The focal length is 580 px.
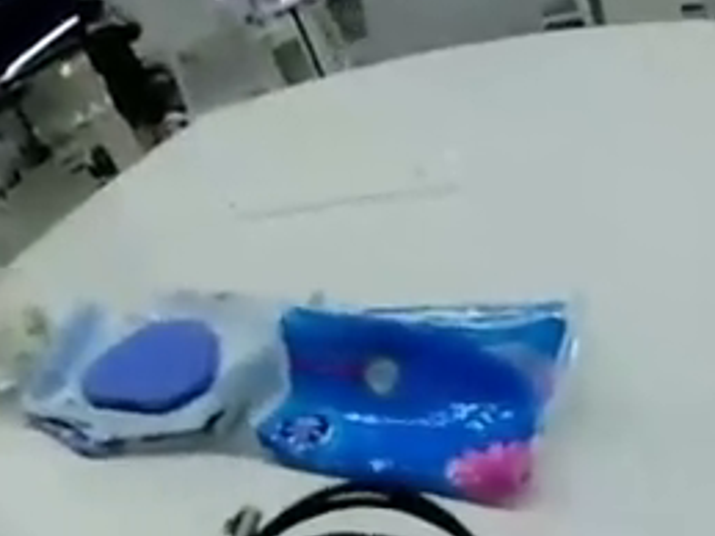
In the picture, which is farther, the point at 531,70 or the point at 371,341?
the point at 531,70

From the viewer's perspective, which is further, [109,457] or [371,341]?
[109,457]

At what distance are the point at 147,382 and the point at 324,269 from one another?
0.141m

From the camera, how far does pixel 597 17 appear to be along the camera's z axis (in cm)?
256.1

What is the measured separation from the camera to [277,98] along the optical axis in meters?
1.099

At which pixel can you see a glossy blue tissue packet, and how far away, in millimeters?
[418,388], 246 millimeters

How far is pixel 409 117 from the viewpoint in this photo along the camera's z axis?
2.131 feet

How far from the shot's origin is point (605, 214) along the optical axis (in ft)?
1.126

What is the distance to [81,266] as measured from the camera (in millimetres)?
636

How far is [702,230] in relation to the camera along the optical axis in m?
0.295

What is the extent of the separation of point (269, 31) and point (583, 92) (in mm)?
3469

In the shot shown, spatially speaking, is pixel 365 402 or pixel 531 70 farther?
pixel 531 70

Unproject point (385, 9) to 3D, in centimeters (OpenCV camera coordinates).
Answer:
(7.6, -63.7, 132.0)

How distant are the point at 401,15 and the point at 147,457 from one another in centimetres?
126.6

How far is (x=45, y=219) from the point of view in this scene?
187.48 inches

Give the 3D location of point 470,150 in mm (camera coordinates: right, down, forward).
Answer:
(100, -106, 503)

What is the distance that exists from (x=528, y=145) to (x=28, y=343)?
43.4 centimetres

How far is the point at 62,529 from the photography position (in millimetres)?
255
